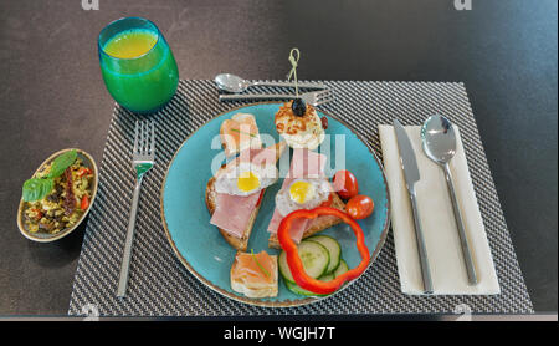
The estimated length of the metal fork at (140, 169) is 8.1 inches.
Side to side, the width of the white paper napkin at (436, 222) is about 3.7 inches.
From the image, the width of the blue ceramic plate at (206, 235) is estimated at 9.3 inches.
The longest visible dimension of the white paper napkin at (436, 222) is 7.6 inches.
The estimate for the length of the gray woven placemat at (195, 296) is 17.1 inches.
